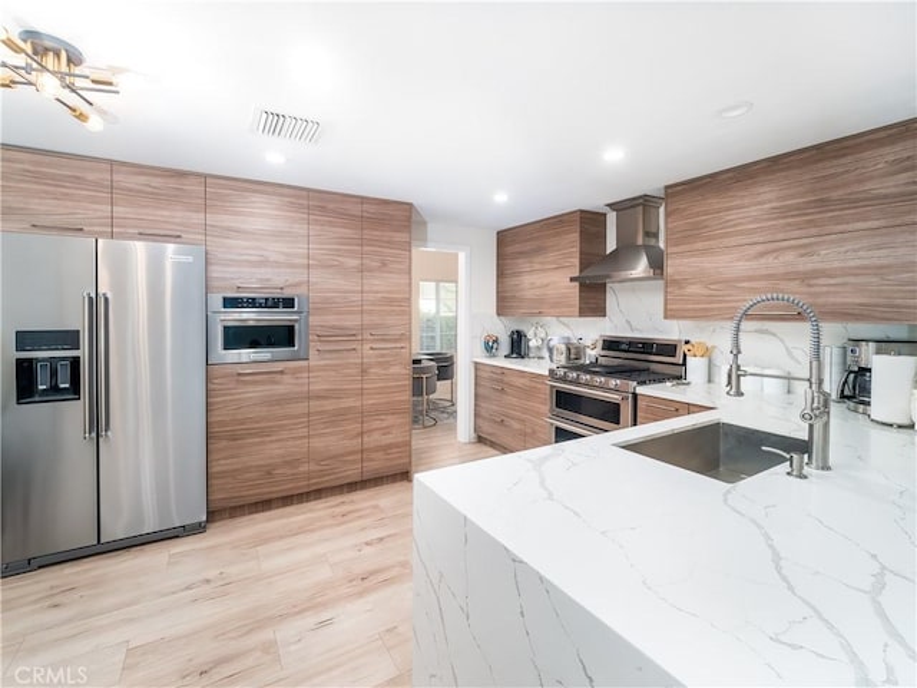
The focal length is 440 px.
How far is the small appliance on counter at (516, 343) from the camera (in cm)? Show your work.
Edge pixels: (517, 328), (517, 358)
Real size ≈ 32.8 cm
Size in the image = 358 − 328 = 30 px
Distance = focal length × real size / size in the image = 440 × 32.8 / 30 = 481.1 cm
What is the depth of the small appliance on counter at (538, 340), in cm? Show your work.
Edge pixels: (538, 322), (538, 358)
Real size ≈ 39.5 cm
Size in the image = 358 − 322 = 36 px
Distance = focal length × real size / size in the image = 440 × 39.5 / 36 = 482.8 cm
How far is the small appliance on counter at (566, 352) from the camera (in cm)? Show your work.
Edge pixels: (551, 353), (586, 353)
Real size ≈ 32.2 cm
Size in the image = 586 − 551 = 35 px
Distance = focal length × real size / size in the image = 440 × 32.2 / 35 = 404.8 cm
